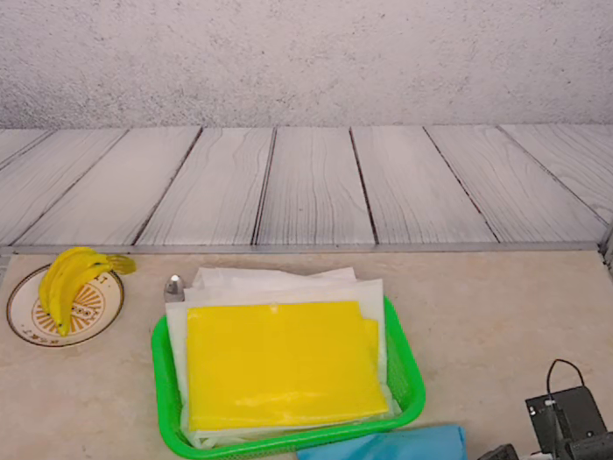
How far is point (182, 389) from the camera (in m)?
0.955
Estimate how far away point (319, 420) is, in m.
0.902
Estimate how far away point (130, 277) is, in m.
1.190
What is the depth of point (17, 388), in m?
1.055
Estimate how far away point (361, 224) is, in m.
1.234
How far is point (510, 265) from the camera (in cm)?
121.7
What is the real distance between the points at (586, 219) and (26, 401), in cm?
104.3
